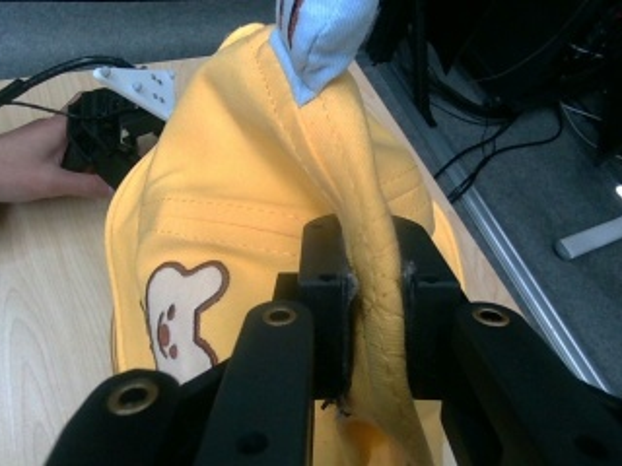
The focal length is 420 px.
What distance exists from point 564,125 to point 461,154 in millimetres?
583

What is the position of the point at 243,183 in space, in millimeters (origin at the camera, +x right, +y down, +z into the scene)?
(-20, -15, 128)

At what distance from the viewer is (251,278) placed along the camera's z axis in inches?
4.76

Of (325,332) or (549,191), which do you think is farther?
(549,191)

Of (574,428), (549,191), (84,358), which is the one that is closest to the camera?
(574,428)

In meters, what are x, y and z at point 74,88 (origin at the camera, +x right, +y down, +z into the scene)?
(-0.274, -0.168, 0.491)

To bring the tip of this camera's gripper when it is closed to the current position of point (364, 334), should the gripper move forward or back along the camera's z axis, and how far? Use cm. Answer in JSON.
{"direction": "back", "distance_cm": 2.6}

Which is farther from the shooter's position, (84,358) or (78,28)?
(78,28)

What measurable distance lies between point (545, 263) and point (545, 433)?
1471 mm

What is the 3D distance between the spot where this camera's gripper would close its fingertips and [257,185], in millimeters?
37

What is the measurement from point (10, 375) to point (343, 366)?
1.209ft

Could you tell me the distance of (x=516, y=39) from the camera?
1.240m

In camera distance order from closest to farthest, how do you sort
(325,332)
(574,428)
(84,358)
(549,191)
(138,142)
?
(574,428), (325,332), (84,358), (138,142), (549,191)

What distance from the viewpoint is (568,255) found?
1.333 meters

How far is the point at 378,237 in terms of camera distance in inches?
3.38

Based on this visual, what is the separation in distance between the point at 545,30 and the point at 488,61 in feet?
0.590

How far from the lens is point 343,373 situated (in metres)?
0.081

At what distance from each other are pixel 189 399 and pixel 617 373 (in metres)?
1.492

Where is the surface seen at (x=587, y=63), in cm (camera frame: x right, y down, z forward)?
(103.9, -63.9, 155.5)

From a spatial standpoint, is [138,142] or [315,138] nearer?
[315,138]

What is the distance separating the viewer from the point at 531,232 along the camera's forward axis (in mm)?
1379

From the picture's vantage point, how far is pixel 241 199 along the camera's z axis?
0.128m

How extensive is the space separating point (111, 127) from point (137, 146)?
0.043 metres

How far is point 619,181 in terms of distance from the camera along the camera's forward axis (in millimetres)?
1598

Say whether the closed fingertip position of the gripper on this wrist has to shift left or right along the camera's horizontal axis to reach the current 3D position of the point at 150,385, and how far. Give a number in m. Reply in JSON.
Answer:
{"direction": "left", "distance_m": 0.033}

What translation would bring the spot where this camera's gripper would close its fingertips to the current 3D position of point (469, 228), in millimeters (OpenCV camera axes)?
(490, -22, 1215)

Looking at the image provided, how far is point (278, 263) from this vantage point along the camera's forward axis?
0.400 ft
